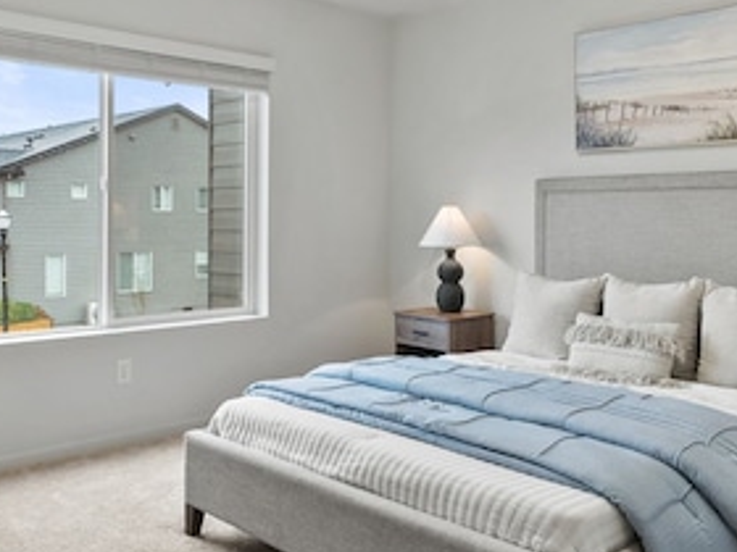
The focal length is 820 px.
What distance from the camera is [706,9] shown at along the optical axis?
3822mm

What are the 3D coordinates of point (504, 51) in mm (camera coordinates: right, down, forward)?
(814, -1347, 4765)

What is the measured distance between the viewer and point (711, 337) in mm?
3407

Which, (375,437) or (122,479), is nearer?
(375,437)

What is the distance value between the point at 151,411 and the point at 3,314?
911 millimetres

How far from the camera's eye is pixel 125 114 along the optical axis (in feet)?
14.5

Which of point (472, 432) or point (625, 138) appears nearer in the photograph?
point (472, 432)

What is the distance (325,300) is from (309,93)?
1307mm

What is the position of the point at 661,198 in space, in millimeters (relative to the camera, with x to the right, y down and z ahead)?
(1473, -393, 3992)

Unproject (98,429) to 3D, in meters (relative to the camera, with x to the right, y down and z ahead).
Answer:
(-1.35, 0.77, 4.31)

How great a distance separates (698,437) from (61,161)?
328 centimetres

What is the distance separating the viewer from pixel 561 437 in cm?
248

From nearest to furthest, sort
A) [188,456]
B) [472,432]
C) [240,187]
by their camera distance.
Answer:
[472,432]
[188,456]
[240,187]

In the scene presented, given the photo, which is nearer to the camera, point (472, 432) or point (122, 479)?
point (472, 432)

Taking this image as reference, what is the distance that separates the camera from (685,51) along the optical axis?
12.9ft

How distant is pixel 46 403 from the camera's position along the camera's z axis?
4.12 meters

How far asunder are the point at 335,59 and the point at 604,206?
1997mm

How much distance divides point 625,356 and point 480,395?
0.84 metres

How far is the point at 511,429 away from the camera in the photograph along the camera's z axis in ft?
8.43

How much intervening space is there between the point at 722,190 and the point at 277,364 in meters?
2.71

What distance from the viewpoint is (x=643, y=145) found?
13.5 feet

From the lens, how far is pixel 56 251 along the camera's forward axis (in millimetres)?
4219

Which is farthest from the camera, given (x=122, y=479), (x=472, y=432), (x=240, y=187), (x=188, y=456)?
(x=240, y=187)
